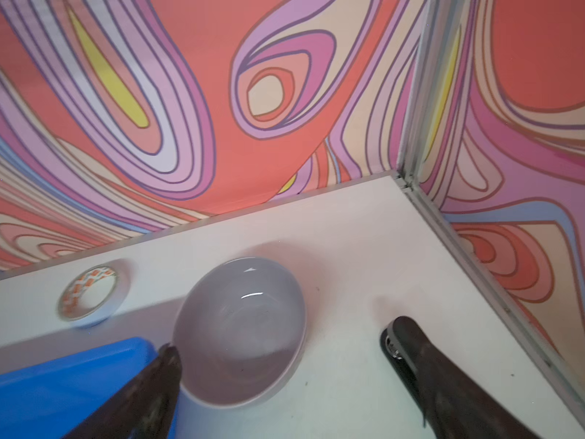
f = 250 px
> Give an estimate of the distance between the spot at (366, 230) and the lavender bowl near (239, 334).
~24 centimeters
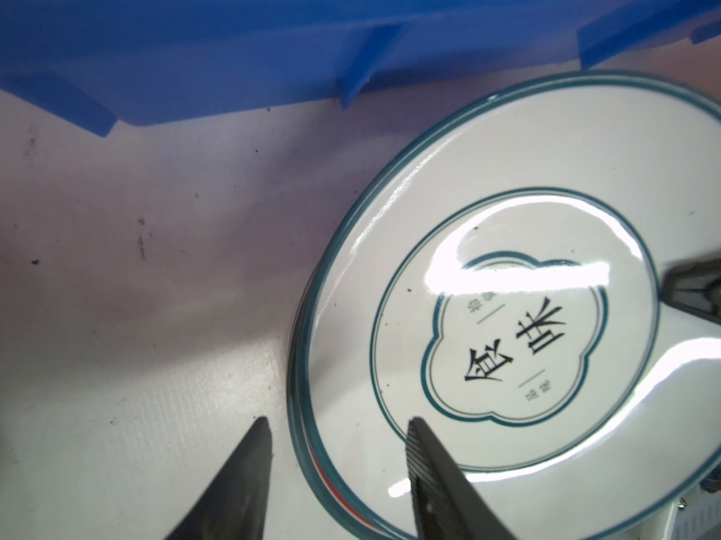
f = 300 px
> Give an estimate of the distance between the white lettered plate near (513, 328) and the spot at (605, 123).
~8 centimeters
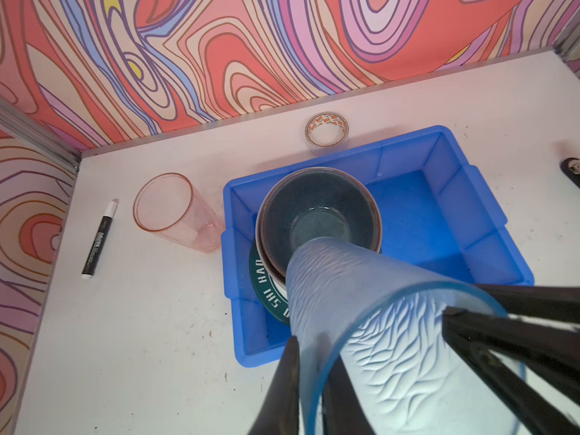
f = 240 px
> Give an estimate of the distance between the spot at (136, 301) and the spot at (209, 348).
~16 centimeters
